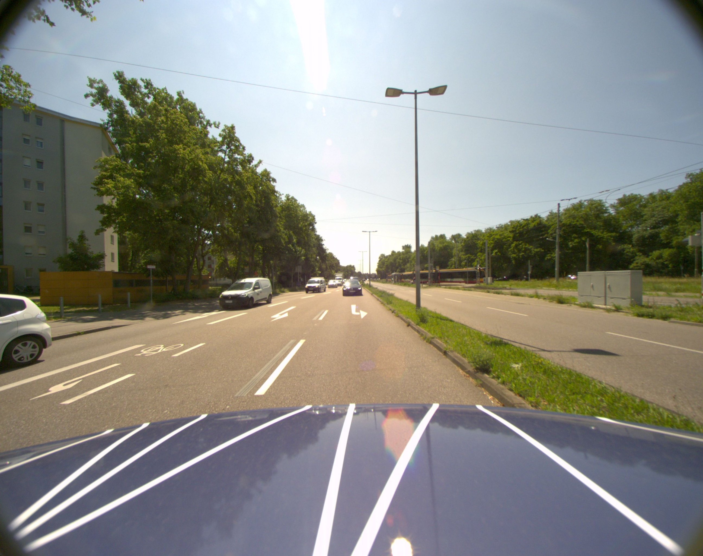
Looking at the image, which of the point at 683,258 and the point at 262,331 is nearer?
the point at 262,331

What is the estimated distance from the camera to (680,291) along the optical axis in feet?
59.3

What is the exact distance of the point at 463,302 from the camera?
53.0 feet

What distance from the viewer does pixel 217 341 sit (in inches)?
281

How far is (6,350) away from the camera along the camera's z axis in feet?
15.3

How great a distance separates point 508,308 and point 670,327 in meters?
5.58

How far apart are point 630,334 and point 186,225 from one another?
79.5 feet

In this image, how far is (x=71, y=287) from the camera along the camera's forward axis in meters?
16.7

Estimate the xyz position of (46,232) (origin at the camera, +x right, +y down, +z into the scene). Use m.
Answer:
(-38.22, -5.96, 30.78)

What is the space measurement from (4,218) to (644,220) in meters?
119

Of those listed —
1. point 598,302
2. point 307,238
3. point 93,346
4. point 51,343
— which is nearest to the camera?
point 51,343

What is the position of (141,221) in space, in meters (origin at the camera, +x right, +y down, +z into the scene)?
(-13.67, -3.79, 15.95)

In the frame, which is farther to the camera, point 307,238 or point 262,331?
point 307,238

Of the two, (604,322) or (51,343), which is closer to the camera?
(51,343)

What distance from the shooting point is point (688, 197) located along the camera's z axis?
163 feet

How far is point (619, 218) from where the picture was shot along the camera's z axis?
66.9 m

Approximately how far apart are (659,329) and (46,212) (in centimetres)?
5842

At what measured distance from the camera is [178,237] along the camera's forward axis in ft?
53.9

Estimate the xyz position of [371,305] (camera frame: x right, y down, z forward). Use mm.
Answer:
(1168, 1489, 15098)

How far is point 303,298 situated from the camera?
2142cm

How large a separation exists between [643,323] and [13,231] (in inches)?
2124

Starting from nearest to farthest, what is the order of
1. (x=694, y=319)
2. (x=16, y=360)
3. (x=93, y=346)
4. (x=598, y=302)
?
(x=16, y=360) → (x=93, y=346) → (x=694, y=319) → (x=598, y=302)

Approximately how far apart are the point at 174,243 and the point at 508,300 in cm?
2375
